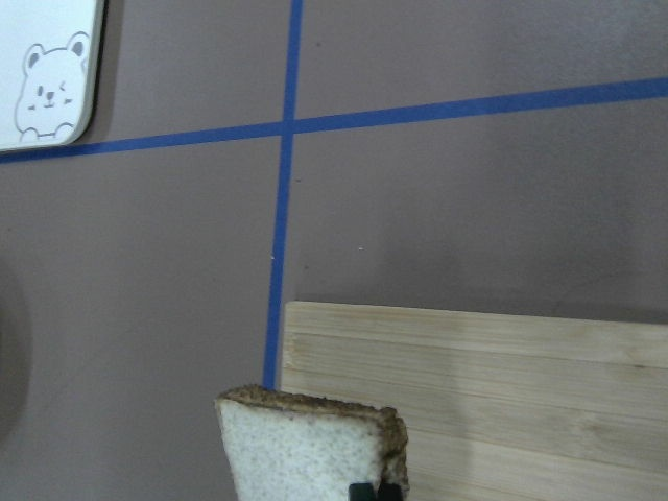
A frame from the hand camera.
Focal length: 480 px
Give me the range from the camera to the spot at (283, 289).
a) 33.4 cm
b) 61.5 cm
a
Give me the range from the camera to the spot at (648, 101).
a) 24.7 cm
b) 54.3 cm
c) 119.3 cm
a
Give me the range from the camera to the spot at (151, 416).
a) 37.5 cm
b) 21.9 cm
a
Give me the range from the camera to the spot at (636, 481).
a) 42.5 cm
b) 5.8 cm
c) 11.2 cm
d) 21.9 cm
d
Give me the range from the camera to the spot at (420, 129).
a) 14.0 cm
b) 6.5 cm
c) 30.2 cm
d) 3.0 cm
c
